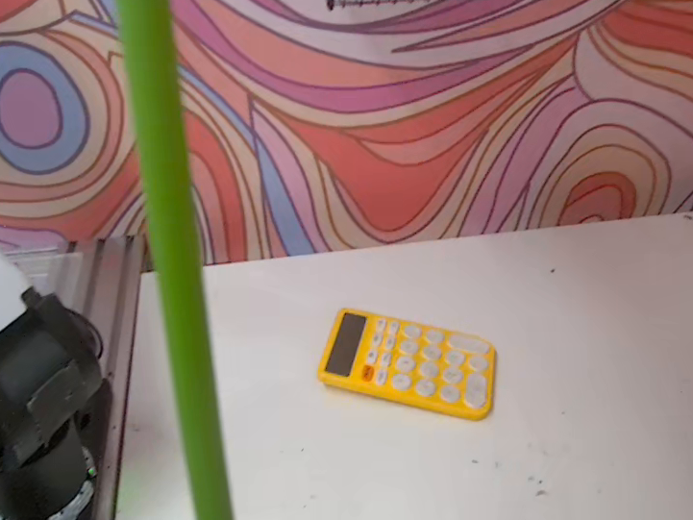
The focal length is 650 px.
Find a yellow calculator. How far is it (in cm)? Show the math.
Location: (413, 363)
Endpoints: (329, 343), (492, 383)
Apparent size = sqrt((492 - 329)^2 + (383 - 343)^2) = 168 px
True size ≈ 13.9 cm
Distance = focal length * true size / apparent size = 650 * 13.9 / 168 = 53.8 cm
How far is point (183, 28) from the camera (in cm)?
59.6
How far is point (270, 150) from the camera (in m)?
0.680
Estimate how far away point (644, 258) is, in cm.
68.1
